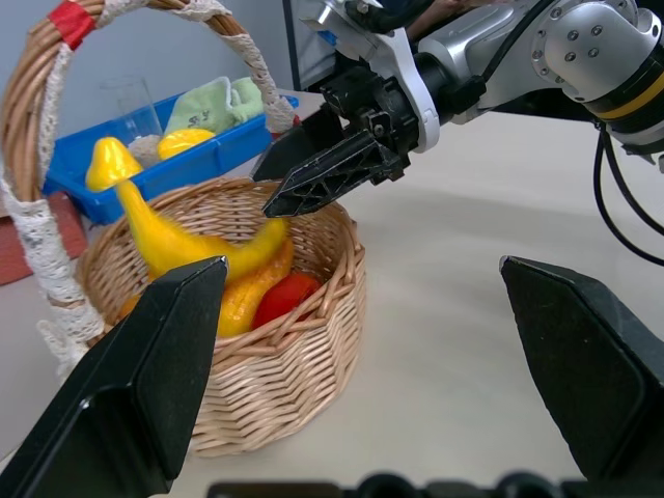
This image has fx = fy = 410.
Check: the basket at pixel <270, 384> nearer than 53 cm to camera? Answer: Yep
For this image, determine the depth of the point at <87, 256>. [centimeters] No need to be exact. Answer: It's roughly 28 cm from the lens.
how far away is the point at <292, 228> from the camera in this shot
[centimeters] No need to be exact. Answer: Close to 35 cm.
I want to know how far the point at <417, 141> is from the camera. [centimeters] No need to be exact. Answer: Its depth is about 24 cm.
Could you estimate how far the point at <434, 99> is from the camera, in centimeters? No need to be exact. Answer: It's about 23 cm away.
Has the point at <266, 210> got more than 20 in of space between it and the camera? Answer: Nope
